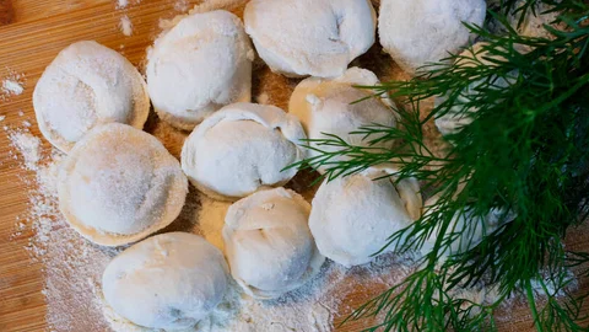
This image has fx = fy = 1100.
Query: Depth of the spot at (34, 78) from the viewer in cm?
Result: 36.1 cm
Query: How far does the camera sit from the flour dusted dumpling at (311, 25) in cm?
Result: 34.7 cm
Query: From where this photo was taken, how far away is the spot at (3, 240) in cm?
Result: 35.8 cm
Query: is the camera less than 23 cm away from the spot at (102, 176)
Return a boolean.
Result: False
